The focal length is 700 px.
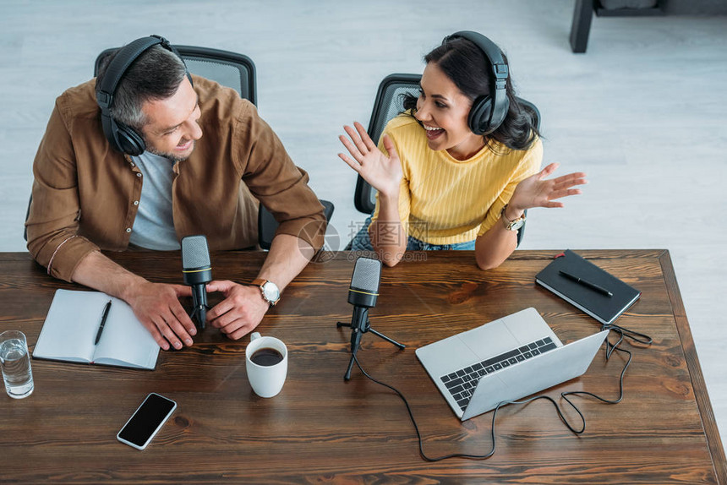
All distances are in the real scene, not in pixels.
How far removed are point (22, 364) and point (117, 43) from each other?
266cm

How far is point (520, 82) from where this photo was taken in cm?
349

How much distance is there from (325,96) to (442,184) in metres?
1.67

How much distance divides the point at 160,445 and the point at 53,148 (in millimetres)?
763

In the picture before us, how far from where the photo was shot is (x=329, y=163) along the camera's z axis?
311 cm

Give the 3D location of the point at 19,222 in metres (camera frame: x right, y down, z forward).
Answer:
(-1.40, -0.08, 2.85)

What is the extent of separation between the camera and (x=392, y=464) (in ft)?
4.33

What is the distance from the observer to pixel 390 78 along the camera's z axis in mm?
1874

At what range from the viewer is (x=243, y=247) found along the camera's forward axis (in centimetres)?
207

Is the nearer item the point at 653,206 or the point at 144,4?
the point at 653,206

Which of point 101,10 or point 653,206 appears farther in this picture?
point 101,10

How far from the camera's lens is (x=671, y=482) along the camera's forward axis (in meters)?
1.31

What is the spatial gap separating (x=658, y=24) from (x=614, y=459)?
127 inches

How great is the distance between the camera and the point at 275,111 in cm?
332

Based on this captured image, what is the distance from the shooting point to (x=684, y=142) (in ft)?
10.6

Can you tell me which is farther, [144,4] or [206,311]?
[144,4]

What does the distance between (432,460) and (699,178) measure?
7.58 ft

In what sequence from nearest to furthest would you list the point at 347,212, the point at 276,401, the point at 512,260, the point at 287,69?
the point at 276,401, the point at 512,260, the point at 347,212, the point at 287,69

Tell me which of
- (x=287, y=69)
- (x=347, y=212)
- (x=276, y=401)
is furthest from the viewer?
(x=287, y=69)

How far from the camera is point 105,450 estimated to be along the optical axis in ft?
4.31

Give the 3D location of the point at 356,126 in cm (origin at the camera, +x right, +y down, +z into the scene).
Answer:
(-2, -27, 166)

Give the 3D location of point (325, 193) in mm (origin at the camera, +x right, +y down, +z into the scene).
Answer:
(-161, -208, 3008)

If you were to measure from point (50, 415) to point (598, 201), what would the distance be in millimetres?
2356
